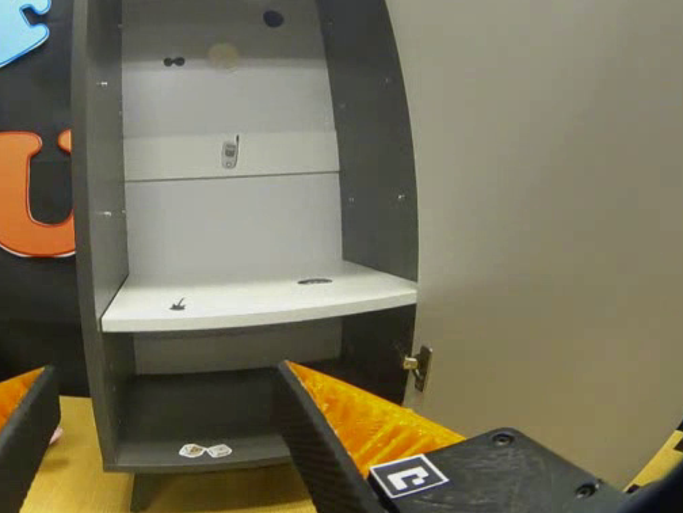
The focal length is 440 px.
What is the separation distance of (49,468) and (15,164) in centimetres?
66.1

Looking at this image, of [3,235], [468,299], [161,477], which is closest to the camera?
[468,299]

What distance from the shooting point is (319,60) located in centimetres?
65.8

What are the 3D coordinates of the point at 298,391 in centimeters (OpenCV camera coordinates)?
(-1.1, 5.0, 13.6)

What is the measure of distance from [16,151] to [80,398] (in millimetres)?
611

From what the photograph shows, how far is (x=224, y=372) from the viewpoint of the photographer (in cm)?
66.8

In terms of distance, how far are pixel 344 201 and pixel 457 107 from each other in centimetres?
32.6

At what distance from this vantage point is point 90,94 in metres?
0.321

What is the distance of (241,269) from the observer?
2.147ft

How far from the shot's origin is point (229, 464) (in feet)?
1.385

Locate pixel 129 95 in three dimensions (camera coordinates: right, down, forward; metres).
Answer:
(-0.307, -0.271, 0.545)

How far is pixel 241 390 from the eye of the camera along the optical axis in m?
0.610

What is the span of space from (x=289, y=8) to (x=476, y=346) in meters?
0.650

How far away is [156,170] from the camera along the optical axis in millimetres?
578

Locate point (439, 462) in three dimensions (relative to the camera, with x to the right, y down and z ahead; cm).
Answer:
(2.8, 5.5, 9.1)

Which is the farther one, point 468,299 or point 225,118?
point 225,118

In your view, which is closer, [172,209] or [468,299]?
[468,299]

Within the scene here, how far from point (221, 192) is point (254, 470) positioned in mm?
484

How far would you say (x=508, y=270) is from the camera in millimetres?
339

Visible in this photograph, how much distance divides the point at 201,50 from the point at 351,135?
11.12 inches

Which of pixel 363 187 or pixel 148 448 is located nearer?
pixel 148 448

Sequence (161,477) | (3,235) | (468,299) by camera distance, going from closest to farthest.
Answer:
(468,299)
(161,477)
(3,235)

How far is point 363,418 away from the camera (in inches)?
4.84
